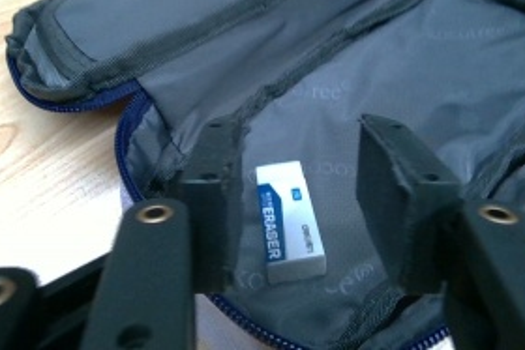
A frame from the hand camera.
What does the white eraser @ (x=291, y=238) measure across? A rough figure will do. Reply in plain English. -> From the image, the width of the white eraser @ (x=291, y=238) is estimated at 2 centimeters.
